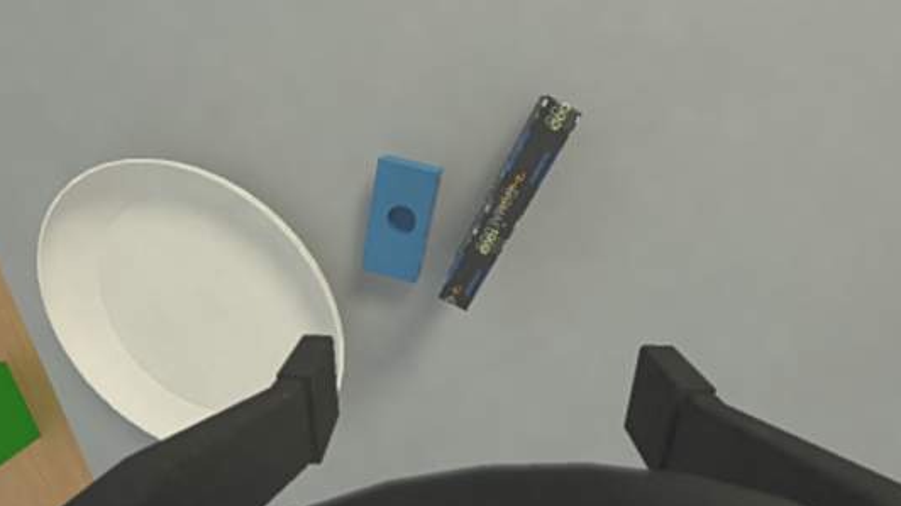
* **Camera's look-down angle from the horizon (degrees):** 70
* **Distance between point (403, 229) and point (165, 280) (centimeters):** 17.6
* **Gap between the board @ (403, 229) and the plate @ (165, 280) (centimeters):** 2.2
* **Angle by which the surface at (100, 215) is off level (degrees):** 28
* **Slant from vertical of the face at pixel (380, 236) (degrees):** 89
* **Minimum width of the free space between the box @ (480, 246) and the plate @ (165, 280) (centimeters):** 7.5
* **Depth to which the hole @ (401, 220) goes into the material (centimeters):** 0.7
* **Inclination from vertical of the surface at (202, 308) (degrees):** 90
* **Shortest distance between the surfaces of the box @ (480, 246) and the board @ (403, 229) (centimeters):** 1.8
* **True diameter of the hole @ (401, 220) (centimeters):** 1.6
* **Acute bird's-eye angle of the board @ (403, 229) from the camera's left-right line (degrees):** 77
